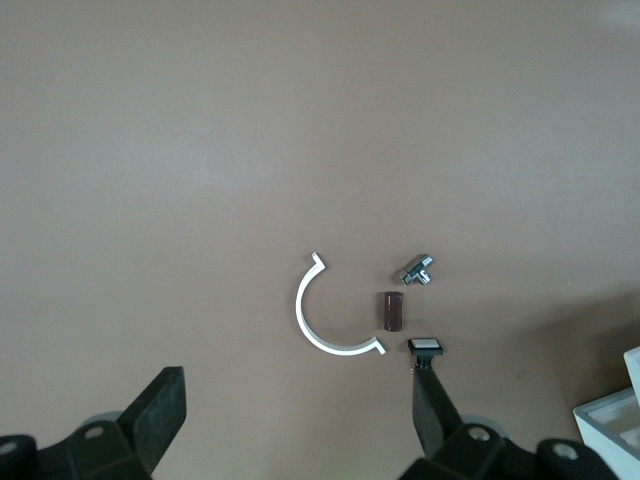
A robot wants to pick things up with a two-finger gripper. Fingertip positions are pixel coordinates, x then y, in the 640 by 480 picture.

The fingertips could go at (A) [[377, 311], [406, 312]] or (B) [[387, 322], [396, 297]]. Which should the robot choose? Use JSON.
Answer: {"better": "A", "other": "too_narrow"}

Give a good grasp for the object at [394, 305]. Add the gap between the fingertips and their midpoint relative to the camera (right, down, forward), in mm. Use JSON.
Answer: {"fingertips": [[378, 310], [405, 310]], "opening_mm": 46, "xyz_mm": [114, 109, 642]}

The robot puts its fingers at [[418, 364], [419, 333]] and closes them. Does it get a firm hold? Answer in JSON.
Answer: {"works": true}

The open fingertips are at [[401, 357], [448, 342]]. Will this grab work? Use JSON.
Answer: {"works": true}

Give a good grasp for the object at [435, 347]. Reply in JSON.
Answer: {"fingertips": [[423, 333], [423, 363]]}

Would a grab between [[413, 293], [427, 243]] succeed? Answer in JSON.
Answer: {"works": true}

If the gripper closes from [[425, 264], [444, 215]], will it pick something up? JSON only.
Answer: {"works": false, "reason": "finger_hits_object"}

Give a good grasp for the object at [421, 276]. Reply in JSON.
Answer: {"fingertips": [[407, 259], [429, 286]]}

